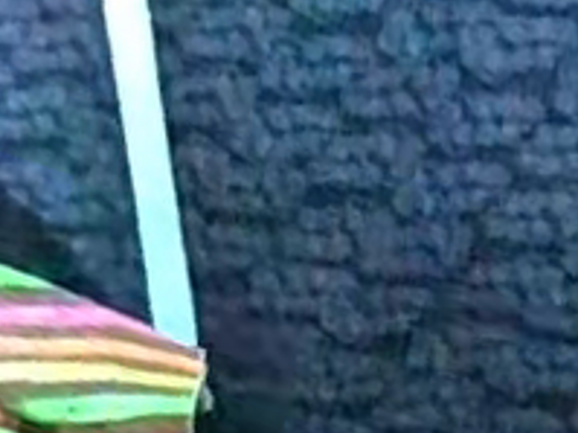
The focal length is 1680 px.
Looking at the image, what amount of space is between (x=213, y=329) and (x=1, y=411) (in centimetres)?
38.3

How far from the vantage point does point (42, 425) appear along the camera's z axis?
2.547ft

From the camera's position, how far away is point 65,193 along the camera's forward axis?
3.780 feet

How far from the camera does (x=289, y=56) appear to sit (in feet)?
3.556

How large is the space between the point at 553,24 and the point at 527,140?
0.076 meters

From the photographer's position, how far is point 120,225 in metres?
1.152

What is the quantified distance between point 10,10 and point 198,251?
0.672 feet

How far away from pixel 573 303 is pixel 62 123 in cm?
36.3

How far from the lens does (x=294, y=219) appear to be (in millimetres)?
1112

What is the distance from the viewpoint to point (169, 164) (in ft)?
3.716

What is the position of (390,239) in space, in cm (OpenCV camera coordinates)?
(6.7, 1.5, 110.9)

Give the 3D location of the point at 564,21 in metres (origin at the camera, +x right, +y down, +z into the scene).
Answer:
(0.171, -0.121, 1.051)

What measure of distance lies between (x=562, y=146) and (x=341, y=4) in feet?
0.548

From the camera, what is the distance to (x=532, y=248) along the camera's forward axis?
109.6 centimetres

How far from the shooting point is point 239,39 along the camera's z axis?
1088mm

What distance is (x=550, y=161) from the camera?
1078 millimetres

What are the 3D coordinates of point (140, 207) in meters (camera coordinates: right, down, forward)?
(-0.101, -0.006, 1.143)
